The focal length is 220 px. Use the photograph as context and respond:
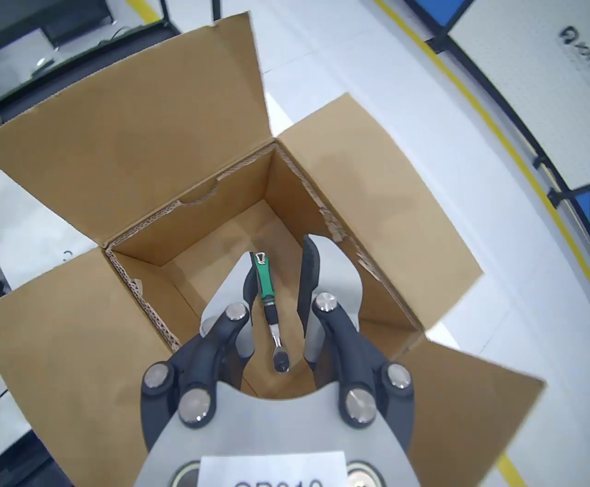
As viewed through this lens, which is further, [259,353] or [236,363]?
[259,353]

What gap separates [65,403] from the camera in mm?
173

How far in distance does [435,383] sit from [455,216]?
58.87 inches

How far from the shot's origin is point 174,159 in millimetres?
220

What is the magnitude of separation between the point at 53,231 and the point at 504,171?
2.383m

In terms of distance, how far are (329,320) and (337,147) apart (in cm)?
26.1

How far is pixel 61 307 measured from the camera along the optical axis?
0.643 feet

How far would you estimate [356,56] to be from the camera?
147.7 centimetres

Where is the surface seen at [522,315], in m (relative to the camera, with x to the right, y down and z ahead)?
(1.500, 0.469, 1.334)

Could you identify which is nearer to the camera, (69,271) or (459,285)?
(69,271)

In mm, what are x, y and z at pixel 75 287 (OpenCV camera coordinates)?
(-204, 43, 205)

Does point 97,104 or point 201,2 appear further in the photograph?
point 201,2

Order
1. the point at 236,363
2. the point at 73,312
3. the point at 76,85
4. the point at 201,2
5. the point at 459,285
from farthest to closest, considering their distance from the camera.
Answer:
the point at 201,2
the point at 459,285
the point at 73,312
the point at 76,85
the point at 236,363

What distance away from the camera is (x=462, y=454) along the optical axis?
0.511ft

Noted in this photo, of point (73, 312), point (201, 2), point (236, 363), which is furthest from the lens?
point (201, 2)

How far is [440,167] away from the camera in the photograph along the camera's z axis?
1428 millimetres

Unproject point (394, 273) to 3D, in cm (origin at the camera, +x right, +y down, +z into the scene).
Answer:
(12.8, 3.9, 27.1)

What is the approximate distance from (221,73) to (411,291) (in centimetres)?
31.1

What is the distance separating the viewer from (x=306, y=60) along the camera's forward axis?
54.00 inches

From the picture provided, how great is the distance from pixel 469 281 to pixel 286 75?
1.497 m

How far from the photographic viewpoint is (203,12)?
4.149 feet

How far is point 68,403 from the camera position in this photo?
0.174 metres

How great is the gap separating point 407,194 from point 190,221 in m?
0.292
